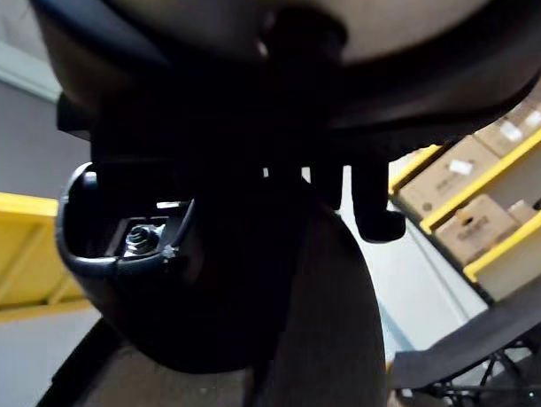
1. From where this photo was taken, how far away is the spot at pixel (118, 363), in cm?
About 6.1 cm.
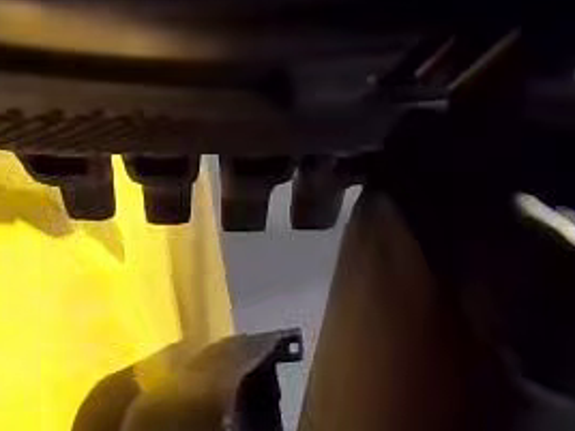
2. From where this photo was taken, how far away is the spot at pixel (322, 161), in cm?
About 9.9 cm.
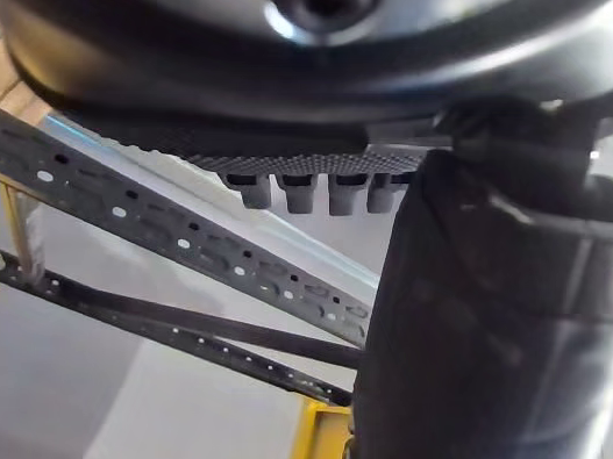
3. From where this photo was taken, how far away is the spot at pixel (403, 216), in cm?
About 6.5 cm.
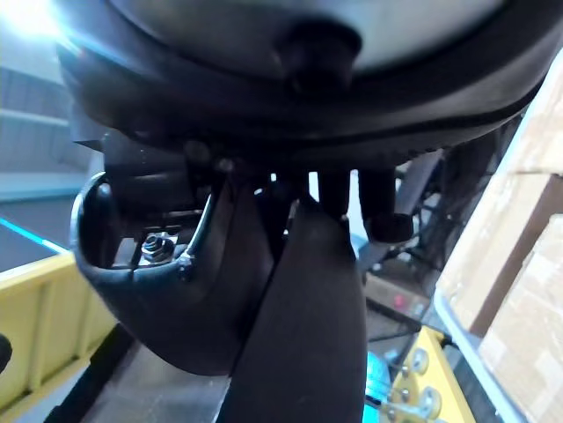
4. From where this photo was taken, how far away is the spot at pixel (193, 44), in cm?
About 4.6 cm.
